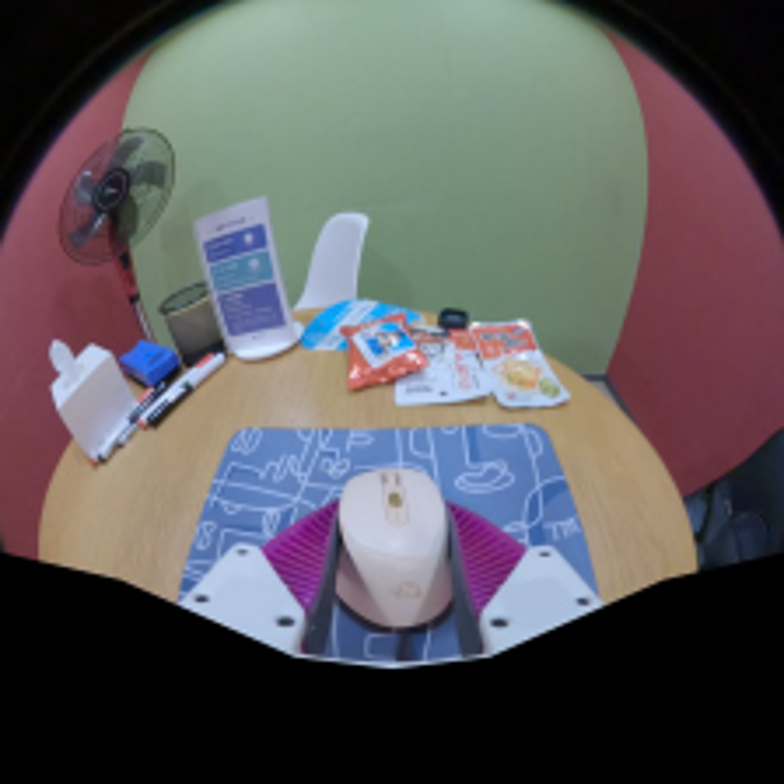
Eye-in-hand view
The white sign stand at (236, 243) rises 18.8 cm from the table.
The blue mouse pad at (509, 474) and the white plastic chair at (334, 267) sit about 69.4 cm from each other.
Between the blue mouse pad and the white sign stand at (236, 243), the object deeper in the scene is the white sign stand.
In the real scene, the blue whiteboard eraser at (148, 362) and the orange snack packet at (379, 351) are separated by 32.4 cm, point to point.
